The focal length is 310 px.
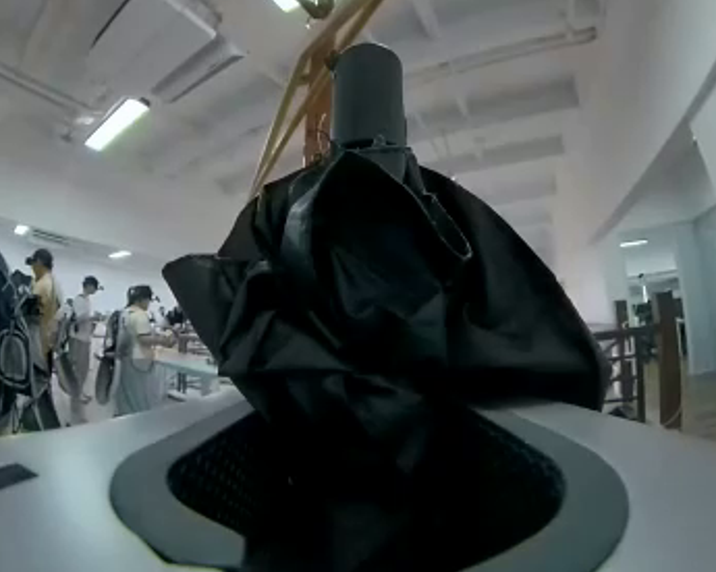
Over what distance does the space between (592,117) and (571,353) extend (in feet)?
12.030

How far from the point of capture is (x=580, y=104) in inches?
100.72

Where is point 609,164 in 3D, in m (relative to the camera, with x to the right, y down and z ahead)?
(2.380, -1.063, 2.296)

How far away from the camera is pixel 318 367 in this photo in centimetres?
7.7

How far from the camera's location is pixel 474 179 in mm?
4044

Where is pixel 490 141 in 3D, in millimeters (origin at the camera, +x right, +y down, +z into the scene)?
(1652, -1752, 3403)

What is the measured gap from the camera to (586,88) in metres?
2.290

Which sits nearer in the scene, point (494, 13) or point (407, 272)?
point (407, 272)

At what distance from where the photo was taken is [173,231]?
3.824 m

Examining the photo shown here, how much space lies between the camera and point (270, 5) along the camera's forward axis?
157.7cm

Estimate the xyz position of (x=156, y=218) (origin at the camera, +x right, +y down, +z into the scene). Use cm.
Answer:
(-263.9, -79.3, 367.8)

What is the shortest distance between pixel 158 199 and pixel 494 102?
4319 mm

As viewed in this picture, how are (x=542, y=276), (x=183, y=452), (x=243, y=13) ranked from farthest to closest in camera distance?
(x=243, y=13) → (x=542, y=276) → (x=183, y=452)

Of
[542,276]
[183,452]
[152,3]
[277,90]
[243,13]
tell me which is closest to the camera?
[183,452]

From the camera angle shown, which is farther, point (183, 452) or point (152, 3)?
point (152, 3)

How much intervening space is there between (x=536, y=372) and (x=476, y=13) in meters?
2.758

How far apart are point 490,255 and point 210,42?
2.108 m

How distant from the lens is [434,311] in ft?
0.258

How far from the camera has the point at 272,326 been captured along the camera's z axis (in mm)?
83

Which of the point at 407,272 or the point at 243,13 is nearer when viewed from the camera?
the point at 407,272

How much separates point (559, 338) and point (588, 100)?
3.694 meters

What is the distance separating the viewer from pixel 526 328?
82 mm

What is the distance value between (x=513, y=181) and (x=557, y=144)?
0.820m
